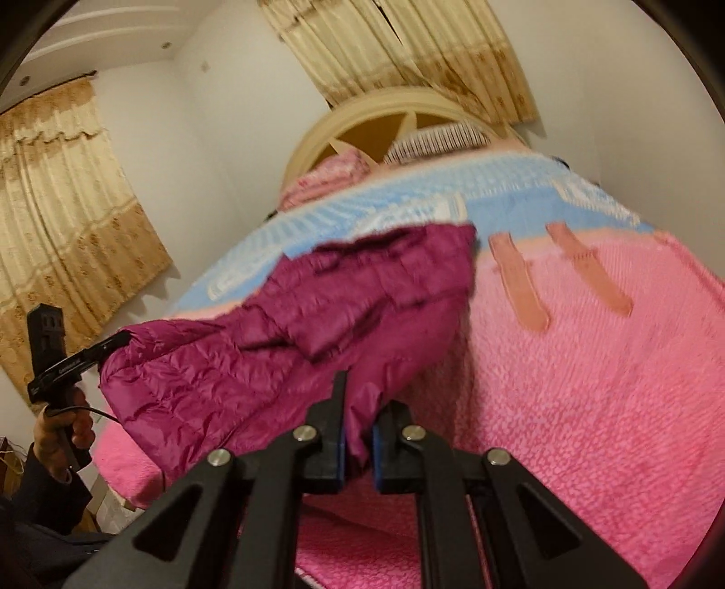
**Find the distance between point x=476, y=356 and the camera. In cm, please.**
25.8 cm.

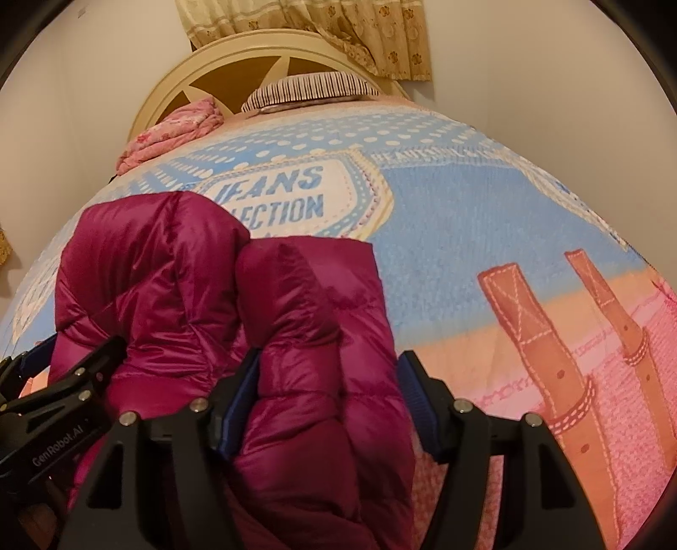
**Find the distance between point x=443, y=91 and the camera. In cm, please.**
117.8 cm.

